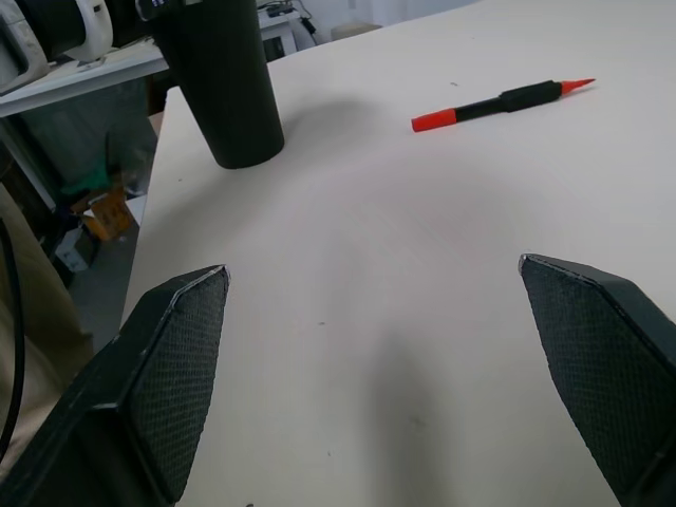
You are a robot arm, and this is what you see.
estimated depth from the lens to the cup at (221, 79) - 289 mm
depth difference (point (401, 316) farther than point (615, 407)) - 111 mm
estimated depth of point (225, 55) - 280 mm
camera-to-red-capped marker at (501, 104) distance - 308 mm
